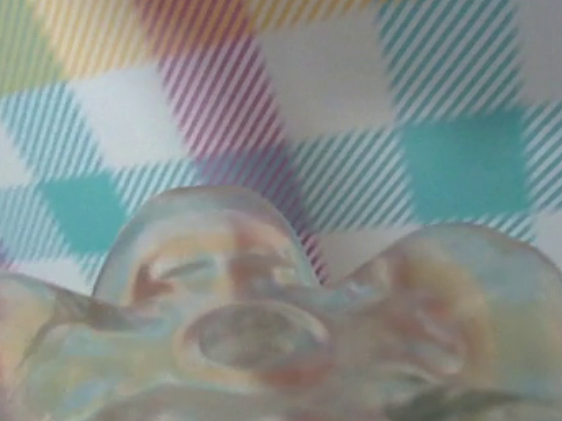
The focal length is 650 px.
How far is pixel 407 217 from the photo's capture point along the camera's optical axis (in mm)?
530

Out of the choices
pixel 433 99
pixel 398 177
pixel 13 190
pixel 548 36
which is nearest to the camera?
pixel 548 36

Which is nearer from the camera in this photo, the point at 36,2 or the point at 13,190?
the point at 36,2

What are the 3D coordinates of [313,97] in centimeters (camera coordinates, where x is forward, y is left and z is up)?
(49.7, -2.4, 8.4)

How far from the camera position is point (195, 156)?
55.1cm

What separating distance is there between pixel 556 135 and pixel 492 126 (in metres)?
0.043

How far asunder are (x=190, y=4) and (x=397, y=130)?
0.179m

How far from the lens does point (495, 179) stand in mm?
494

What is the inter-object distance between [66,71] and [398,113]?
27.6 cm

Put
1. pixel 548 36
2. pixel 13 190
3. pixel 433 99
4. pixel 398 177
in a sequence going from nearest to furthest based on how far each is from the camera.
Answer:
pixel 548 36 → pixel 433 99 → pixel 398 177 → pixel 13 190

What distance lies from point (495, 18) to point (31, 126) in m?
0.396

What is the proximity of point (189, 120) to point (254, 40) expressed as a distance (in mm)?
91

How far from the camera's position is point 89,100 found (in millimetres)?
550

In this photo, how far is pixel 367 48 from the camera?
0.468 meters

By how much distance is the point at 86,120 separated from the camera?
561mm

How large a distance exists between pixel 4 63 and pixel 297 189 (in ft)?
0.904

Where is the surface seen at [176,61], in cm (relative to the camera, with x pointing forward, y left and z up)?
(51.1, 8.3, 11.6)

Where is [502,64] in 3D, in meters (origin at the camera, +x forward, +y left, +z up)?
(0.451, -0.148, 0.097)

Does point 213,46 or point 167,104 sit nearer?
point 213,46

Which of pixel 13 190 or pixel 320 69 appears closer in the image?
pixel 320 69

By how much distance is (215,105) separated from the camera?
52.2 centimetres

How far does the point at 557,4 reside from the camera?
0.424m

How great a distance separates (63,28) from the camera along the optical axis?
521mm
